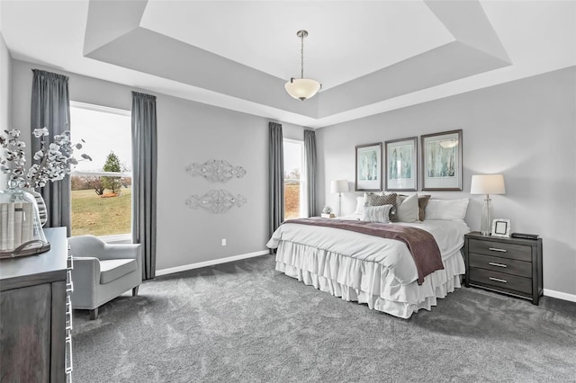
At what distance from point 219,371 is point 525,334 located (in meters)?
2.58

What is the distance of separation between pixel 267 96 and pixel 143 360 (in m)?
3.89

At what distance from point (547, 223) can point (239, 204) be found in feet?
14.2

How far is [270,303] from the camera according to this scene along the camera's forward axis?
308 centimetres

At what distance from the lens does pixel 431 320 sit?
8.71ft

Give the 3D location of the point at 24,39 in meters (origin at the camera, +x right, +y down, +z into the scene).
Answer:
(-2.59, -1.50, 2.74)

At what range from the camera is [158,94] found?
13.4ft

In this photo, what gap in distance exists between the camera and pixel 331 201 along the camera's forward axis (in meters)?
6.02

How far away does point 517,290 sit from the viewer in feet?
10.4

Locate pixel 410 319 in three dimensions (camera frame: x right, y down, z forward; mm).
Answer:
(1174, 1226, 2662)

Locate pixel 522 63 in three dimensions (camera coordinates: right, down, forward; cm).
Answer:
(265, -145, 315)

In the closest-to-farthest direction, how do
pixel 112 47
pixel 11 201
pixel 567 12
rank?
pixel 11 201 < pixel 567 12 < pixel 112 47

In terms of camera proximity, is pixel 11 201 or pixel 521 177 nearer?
pixel 11 201

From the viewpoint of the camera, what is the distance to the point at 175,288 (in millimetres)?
3533

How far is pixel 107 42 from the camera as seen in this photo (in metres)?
3.10

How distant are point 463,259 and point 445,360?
2139mm

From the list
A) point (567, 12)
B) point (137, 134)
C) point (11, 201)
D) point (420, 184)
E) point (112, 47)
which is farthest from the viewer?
point (420, 184)

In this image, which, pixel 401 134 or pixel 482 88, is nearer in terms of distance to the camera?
pixel 482 88

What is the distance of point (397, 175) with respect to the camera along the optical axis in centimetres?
489

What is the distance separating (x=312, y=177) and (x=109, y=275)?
4.30 m

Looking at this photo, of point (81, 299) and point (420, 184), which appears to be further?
point (420, 184)

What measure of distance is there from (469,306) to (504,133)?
7.64 feet

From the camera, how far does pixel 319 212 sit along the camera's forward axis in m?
6.27
